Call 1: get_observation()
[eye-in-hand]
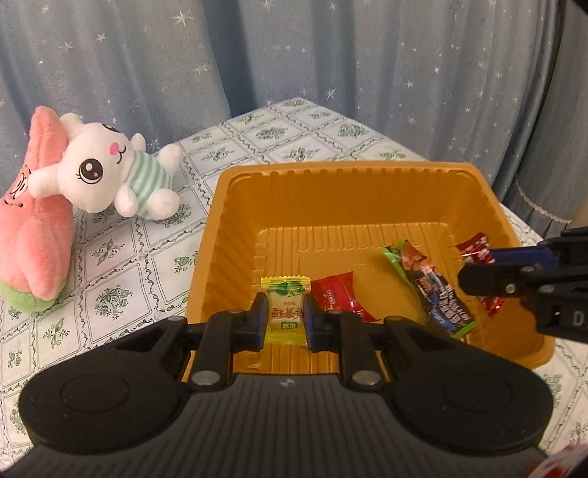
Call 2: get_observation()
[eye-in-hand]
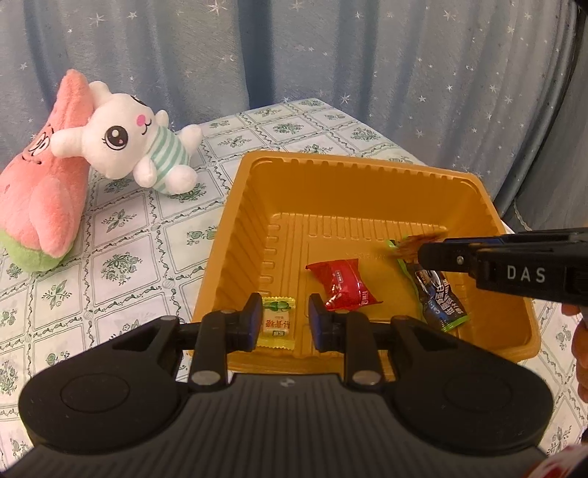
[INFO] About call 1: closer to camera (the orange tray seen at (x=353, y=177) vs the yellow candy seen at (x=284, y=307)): the yellow candy
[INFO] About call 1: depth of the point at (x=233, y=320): 9.8 centimetres
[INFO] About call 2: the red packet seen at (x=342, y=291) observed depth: 20.8 centimetres
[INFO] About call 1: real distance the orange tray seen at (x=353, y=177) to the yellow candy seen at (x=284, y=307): 15.4 centimetres
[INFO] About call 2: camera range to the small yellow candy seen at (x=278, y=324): 21.1 centimetres
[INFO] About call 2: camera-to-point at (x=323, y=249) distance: 27.4 centimetres
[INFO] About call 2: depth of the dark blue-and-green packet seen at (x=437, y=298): 21.7 centimetres
